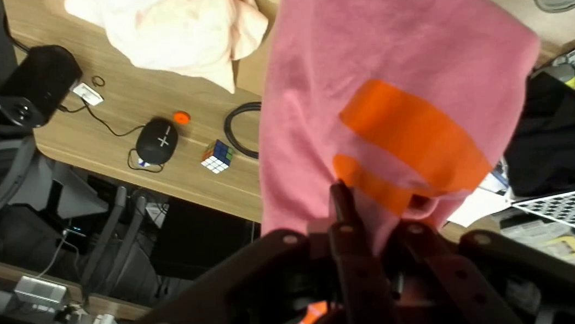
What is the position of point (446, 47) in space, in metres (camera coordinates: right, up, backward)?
(0.058, 0.042, -0.148)

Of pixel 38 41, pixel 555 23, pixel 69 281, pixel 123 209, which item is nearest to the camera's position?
pixel 555 23

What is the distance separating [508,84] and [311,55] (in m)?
0.076

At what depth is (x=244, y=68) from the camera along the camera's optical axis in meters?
0.543

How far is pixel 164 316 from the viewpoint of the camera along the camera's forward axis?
8.9cm

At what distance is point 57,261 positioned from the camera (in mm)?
2650

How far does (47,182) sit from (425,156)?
1868 mm

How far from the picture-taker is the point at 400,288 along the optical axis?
129 mm

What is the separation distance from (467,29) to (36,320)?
3.417m

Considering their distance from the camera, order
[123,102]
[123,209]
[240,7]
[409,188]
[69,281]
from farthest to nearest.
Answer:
[123,209] > [69,281] > [123,102] > [240,7] > [409,188]

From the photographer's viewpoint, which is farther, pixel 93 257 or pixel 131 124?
pixel 93 257

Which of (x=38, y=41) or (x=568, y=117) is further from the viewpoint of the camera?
(x=38, y=41)

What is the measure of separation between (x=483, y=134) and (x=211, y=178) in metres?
1.159

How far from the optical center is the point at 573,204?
0.858 m

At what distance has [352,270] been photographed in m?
0.099

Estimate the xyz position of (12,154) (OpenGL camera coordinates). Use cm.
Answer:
(-122.7, 3.2, -178.7)

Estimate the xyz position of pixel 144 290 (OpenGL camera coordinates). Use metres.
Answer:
(-1.096, -0.985, -3.094)

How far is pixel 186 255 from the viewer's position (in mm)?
2509

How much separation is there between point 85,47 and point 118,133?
0.960ft

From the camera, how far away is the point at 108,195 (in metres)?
2.917

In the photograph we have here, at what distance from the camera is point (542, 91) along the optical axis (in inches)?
29.16

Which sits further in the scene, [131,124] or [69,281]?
[69,281]

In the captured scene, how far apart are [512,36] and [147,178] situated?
1284 millimetres
